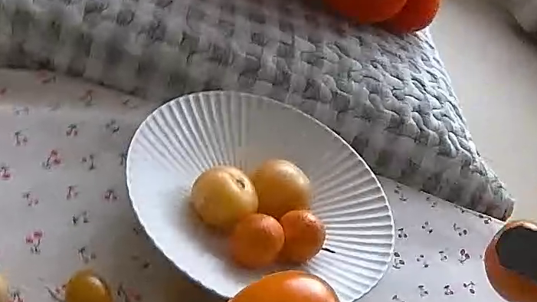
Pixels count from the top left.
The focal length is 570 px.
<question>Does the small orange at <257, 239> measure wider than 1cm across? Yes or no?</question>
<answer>yes</answer>
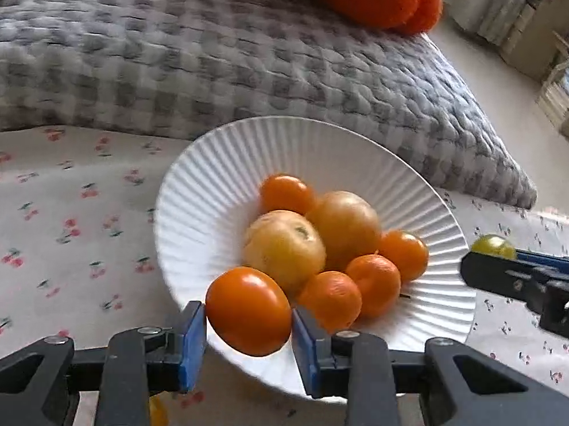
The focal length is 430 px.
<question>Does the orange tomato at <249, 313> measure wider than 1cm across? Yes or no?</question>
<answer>yes</answer>
